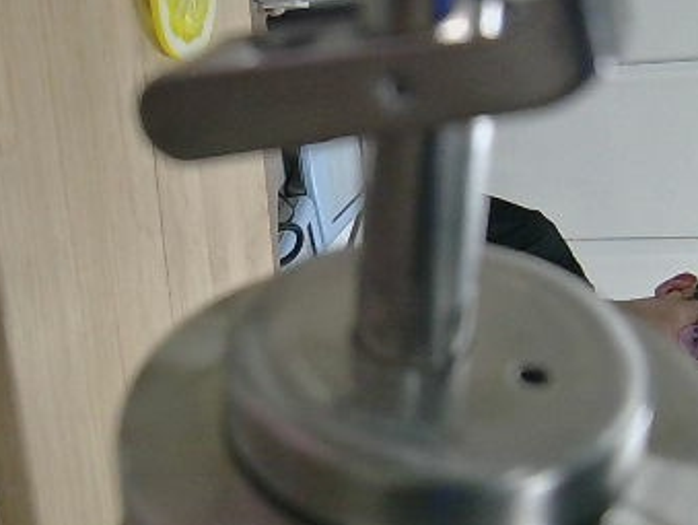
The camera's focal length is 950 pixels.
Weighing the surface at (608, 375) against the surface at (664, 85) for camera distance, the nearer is the surface at (608, 375).
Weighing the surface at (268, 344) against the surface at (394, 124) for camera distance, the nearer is the surface at (394, 124).
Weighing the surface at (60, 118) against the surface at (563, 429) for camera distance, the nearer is the surface at (563, 429).
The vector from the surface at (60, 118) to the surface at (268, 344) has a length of 18.2 cm.
